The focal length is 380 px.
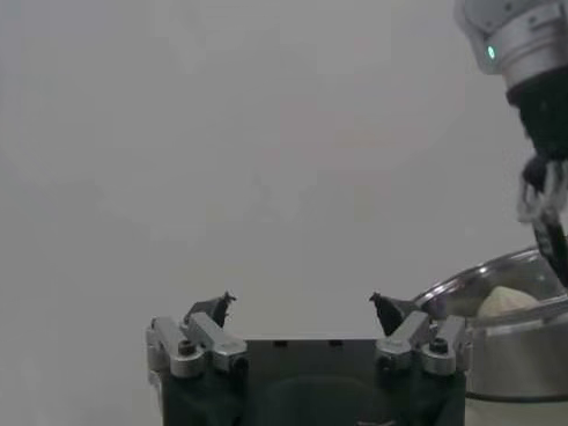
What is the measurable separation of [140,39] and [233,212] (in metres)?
0.351

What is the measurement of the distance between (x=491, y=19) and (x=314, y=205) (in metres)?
0.401

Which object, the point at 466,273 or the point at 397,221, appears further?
the point at 397,221

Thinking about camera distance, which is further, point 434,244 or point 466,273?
point 434,244

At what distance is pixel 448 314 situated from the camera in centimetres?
50.8

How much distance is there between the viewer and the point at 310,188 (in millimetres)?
706

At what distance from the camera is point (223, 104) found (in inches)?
27.31

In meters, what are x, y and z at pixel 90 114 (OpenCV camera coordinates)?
(-0.339, -0.173, 0.664)

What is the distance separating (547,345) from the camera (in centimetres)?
28.8

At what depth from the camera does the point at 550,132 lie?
0.366 m

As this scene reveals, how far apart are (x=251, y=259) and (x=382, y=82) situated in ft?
1.355

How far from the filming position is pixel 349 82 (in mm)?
727

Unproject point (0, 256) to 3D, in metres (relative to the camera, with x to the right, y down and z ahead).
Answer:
(-0.481, 0.073, 0.635)

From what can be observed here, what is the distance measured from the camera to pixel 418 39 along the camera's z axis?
0.735 meters

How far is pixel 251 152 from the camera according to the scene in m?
0.694

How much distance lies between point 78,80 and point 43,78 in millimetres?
60

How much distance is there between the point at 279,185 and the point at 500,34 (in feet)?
1.346

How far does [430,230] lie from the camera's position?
0.727 metres

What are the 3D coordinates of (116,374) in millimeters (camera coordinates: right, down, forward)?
(-286, 275, 639)

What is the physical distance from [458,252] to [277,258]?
1.152 ft
